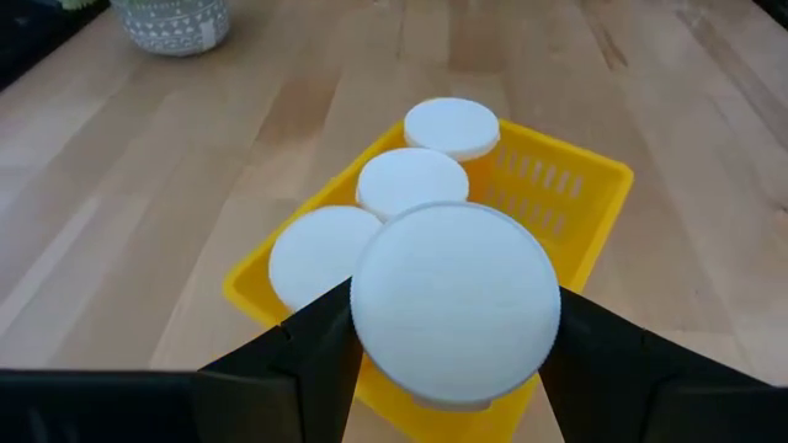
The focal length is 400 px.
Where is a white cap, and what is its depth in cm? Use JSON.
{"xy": [456, 299], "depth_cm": 8.2}
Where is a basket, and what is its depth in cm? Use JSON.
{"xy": [559, 186], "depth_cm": 20.1}
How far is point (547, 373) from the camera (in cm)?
8.8
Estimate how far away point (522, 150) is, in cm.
20.2
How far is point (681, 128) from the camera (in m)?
0.29
